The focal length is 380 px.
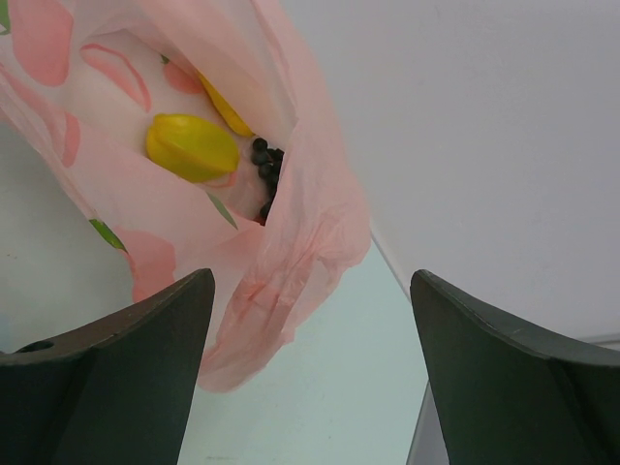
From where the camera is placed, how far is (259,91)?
370 millimetres

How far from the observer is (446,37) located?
0.457m

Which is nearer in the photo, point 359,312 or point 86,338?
point 86,338

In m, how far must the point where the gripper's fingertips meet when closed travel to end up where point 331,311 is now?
0.349

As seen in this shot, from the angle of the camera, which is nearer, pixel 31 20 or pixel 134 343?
pixel 134 343

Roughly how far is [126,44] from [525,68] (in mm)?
439

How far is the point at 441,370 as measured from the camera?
116mm

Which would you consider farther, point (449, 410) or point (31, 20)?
point (31, 20)

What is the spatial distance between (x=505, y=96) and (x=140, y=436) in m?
0.511

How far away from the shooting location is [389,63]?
1.637ft

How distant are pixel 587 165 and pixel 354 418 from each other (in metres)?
0.421

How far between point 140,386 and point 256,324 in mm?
89

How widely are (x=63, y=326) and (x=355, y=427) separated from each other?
1.121 ft

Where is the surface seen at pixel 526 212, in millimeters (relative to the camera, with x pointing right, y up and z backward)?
(292, 31, -519)

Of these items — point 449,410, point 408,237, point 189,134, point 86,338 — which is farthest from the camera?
point 408,237

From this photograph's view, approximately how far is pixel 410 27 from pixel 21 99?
43.2 cm

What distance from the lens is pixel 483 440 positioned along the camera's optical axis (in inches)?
3.45

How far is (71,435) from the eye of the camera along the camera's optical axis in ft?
0.217

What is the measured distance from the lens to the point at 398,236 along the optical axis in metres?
0.626

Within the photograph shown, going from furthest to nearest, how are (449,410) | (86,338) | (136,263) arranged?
(136,263)
(449,410)
(86,338)

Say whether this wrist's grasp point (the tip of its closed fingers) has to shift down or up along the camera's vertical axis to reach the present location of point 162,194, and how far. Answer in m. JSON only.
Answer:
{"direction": "up", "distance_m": 0.043}

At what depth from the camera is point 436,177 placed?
550 millimetres

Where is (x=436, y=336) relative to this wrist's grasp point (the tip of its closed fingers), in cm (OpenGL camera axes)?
(4.0, -1.6, 2.9)

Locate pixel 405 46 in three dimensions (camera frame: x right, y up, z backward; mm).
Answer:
(116, 242, -481)

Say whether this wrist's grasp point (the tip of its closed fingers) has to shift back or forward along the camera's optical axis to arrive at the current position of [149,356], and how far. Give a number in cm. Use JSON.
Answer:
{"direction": "back", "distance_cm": 5.6}

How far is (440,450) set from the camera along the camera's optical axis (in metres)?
0.574

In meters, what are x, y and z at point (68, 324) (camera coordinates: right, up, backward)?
(-0.174, -0.063, -0.265)
